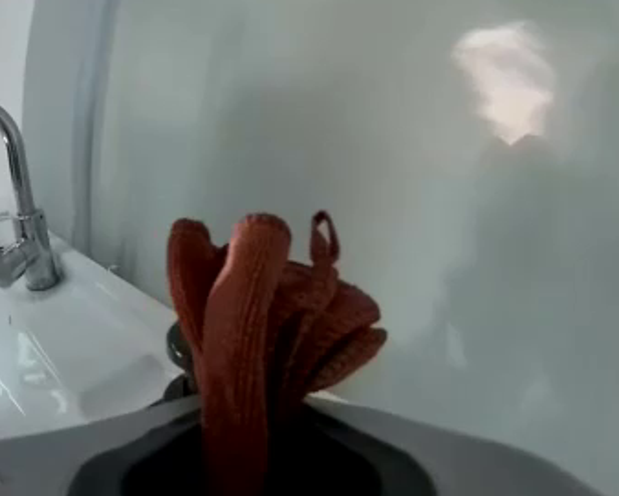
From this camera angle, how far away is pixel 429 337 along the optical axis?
1.058 feet

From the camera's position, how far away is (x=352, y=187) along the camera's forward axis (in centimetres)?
32.0

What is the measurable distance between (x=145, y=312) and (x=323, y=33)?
0.394 m

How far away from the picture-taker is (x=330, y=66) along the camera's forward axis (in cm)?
29.6

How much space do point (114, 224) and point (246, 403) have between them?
23.42 inches

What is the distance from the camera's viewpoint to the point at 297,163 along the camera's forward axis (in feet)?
1.102

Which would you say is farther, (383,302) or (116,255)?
(116,255)

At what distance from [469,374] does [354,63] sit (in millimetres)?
388

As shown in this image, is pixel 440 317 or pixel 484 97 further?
pixel 440 317

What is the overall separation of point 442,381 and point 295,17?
1.605ft

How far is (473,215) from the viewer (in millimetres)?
281

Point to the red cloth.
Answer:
(257, 332)

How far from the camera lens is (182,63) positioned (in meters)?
0.361

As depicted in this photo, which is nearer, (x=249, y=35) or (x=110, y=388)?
(x=110, y=388)

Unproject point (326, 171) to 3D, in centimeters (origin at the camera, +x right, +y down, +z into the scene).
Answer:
(2.2, -9.1, 32.6)

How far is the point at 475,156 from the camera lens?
26.9 cm

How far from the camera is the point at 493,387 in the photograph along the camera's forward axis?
304 mm

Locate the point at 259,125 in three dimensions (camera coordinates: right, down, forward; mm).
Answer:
(-61, -162, 342)
